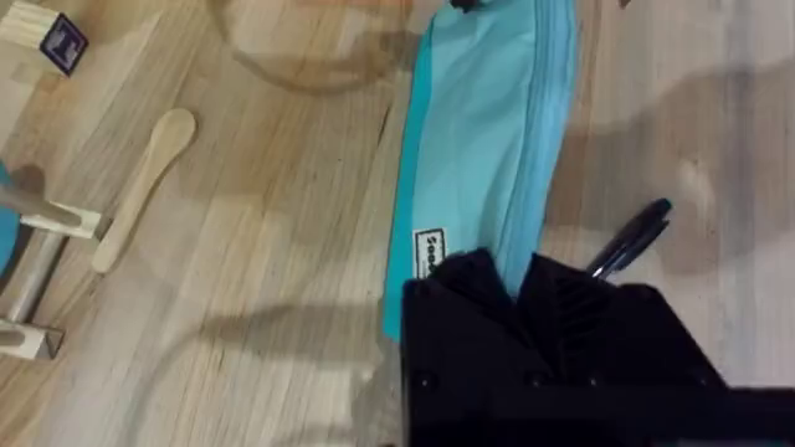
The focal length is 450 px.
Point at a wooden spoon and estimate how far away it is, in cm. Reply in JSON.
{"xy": [172, 134], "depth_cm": 28.9}
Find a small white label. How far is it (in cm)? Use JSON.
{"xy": [429, 237], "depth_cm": 22.8}
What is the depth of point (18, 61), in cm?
30.2
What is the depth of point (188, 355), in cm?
25.5
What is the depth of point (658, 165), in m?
0.303
